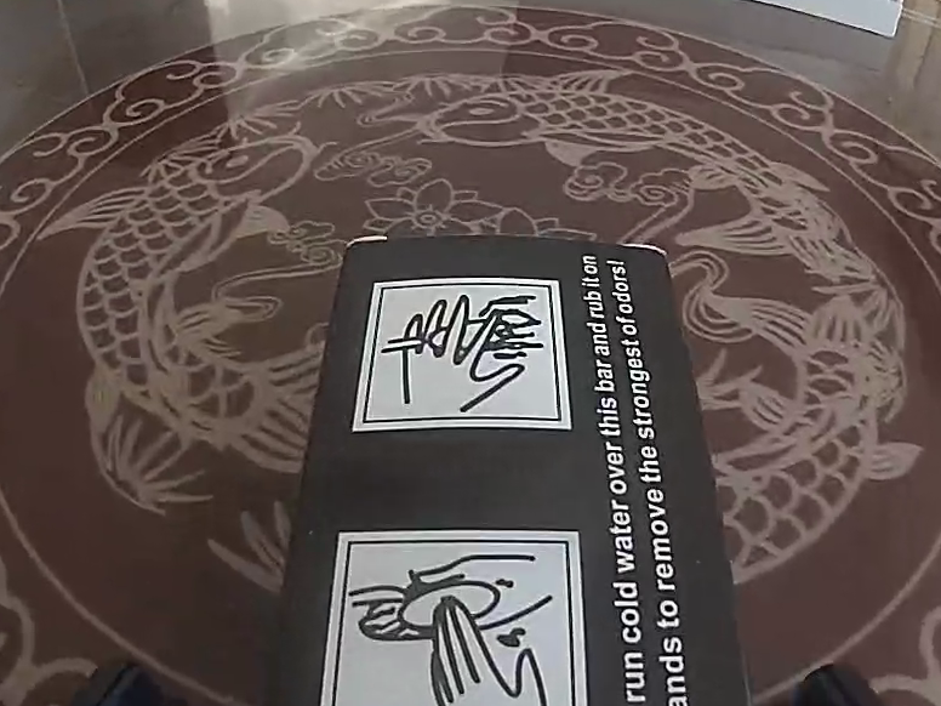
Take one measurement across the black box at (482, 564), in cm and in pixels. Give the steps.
Real size ≈ 5.4 cm
Edges: (288, 563), (728, 567)
Size in the image = √((728 − 288)² + (567 − 563)²) = 440 px
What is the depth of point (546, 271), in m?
0.12
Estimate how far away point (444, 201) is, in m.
0.18
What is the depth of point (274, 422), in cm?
14.3
